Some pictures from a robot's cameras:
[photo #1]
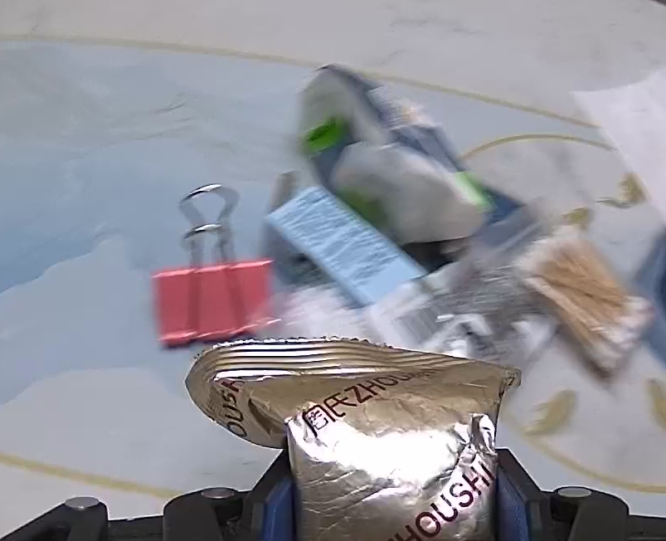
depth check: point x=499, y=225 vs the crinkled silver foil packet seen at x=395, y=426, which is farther Point x=499, y=225
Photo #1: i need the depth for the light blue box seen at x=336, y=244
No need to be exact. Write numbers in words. Twenty-eight centimetres
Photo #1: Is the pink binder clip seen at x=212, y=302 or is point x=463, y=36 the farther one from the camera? Point x=463, y=36
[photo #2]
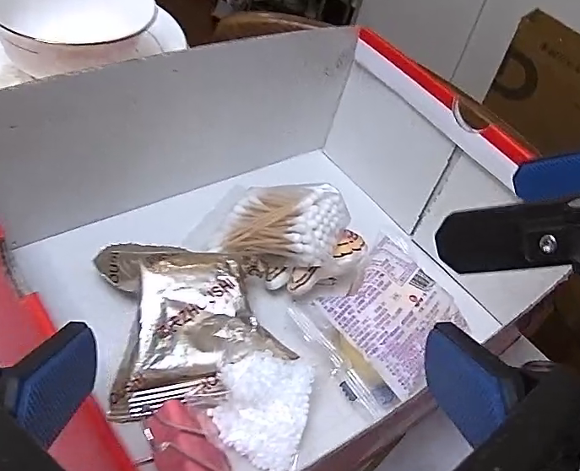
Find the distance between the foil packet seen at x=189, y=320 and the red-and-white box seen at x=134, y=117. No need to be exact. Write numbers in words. Twelve centimetres
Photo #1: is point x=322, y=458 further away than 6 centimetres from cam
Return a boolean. True
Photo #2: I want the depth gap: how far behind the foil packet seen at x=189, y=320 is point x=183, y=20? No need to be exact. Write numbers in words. One hundred eighty-two centimetres
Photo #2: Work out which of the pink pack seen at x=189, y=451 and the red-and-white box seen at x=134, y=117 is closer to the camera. The pink pack
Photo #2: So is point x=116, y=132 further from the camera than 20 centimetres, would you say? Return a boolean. True
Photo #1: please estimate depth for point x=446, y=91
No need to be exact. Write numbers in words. Forty-one centimetres
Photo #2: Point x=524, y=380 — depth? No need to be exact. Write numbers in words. Ten centimetres
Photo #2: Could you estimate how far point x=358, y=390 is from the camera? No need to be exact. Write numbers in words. Thirty-two centimetres
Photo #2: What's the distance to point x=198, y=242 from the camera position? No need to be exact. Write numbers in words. Thirty-eight centimetres
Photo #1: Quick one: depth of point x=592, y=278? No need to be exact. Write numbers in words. Thirty centimetres
